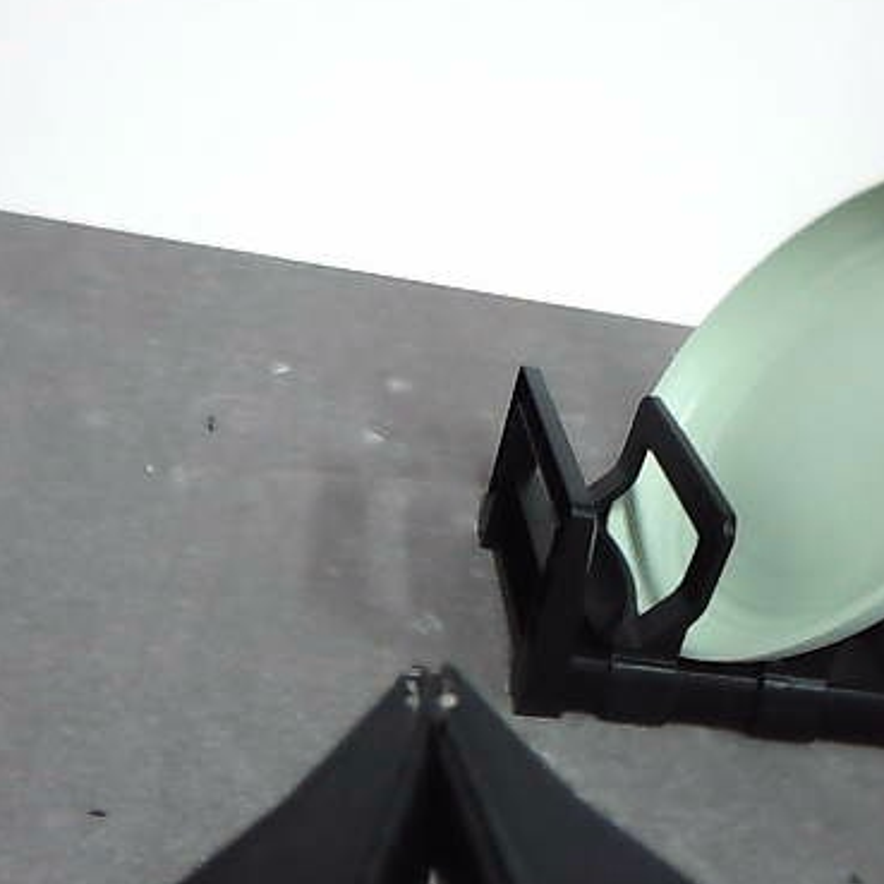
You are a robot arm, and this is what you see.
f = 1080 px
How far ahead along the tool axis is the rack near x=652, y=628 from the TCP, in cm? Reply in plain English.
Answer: Along where the gripper points, the separation between its tips and the rack near x=652, y=628 is 21.5 cm.
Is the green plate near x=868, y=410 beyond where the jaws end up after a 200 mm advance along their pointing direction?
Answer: yes
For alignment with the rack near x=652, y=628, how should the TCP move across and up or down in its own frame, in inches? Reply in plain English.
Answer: Aligning the claw with the rack near x=652, y=628 in the tool frame takes 3.0 in right and 4.1 in down.
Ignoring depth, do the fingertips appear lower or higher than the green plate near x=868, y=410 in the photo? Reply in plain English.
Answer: In the photo, the fingertips appear lower than the green plate near x=868, y=410.
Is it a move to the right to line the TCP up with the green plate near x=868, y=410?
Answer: yes
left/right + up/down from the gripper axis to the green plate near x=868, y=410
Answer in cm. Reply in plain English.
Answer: The alignment correction needed for the green plate near x=868, y=410 in the tool frame is 15.6 cm right and 4.0 cm down.
